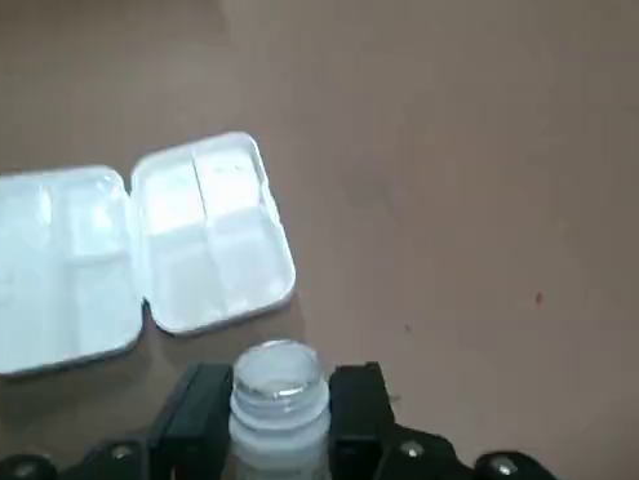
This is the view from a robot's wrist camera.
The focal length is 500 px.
* **the small white medicine bottle at (275, 440) distance from viewpoint:** 121 mm
* **the white medicine box at (132, 253) depth value:** 263 mm
* **the spot at pixel (427, 426) vs the spot at pixel (225, 121) farther:** the spot at pixel (225, 121)
* **excess range of the spot at pixel (353, 115) relative to the spot at pixel (280, 275):** 81 mm
* **the spot at pixel (247, 22) depth estimate:** 369 mm
* **nearest to cam (the spot at pixel (452, 412)|the spot at pixel (467, 185)):** the spot at pixel (452, 412)
* **the spot at pixel (427, 426) to the spot at pixel (247, 22) straight line:** 303 mm
